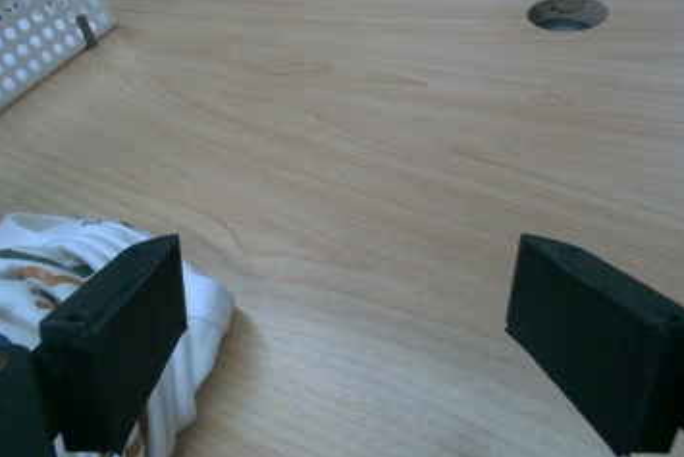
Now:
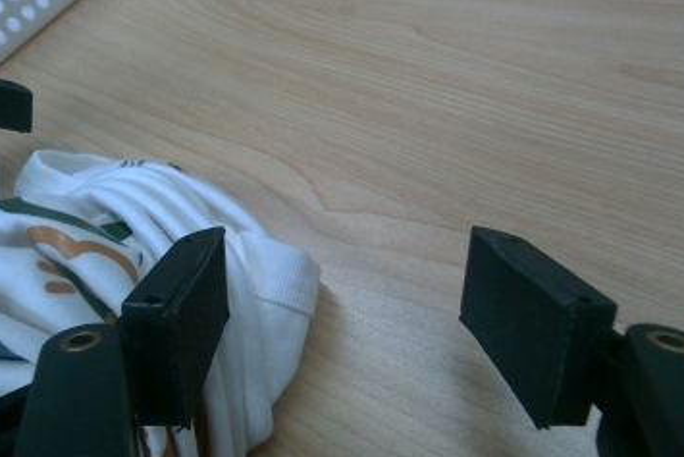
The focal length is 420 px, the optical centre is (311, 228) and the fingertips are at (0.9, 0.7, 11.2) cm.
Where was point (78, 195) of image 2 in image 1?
[51, 246]
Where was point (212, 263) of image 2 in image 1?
[159, 274]
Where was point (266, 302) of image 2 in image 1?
[190, 319]
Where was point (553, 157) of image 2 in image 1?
[405, 211]
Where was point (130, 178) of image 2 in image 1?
[90, 233]
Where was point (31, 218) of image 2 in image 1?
[22, 261]
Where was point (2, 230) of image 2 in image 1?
out of view
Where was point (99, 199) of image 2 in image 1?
[67, 249]
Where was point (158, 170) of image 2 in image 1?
[113, 227]
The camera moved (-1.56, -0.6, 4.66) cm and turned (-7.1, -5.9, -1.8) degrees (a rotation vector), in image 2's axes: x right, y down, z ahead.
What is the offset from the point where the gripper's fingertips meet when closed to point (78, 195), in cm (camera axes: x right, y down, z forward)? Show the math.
In image 1: (51, 246)
Lens distortion: small
Corrected for the turn = (51, 246) rotated by (7.1, 5.9, 1.8) degrees = (107, 187)
Shift in x = 107 - 78 = 29 px
Pixels from centre = 107 - 311 = -204 px
Depth = (focal length * move right - pixels from centre * move ahead) / shift = (420 * (-1.56) - (-204) * 4.66) / 29 = (-655.2 - (-950.64)) / 29 = 295.44 / 29 = 10.2 cm
Right of the camera = (x - centre x) * depth / focal length = (78 - 311) * 10.2 / 420 = -5.7 cm
Down from the camera = (y - centre y) * depth / focal length = (195 - 228) * 10.2 / 420 = -0.8 cm
From the fingertips = (right, down, depth) - fingertips = (-5.7, -0.8, 10.2) - (0.9, 0.7, 11.2) = (-6.6, -1.5, -1.0) cm
Is that point where the fingertips would close? no
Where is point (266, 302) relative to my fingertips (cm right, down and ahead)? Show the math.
In image 1: (190, 319)
Lens distortion: small
Corrected for the turn = (190, 319) rotated by (7.1, 5.9, 1.8) degrees = (236, 261)
Shift in y = 261 - 302 = -41 px
Pixels from centre = 261 - 228 = 33 px
Depth = (focal length * move down - pixels from centre * move ahead) / shift = (420 * (-0.6) - 33 * 4.66) / (-41) = (-252 - 153.78) / (-41) = -405.78 / (-41) = 9.9 cm
Right of the camera = (x - centre x) * depth / focal length = (266 - 311) * 9.9 / 420 = -1.1 cm
Down from the camera = (y - centre y) * depth / focal length = (302 - 228) * 9.9 / 420 = 1.7 cm
From the fingertips = (right, down, depth) - fingertips = (-1.1, 1.7, 9.9) - (0.9, 0.7, 11.2) = (-2.0, 1.0, -1.3) cm
Is that point where the fingertips would close? yes
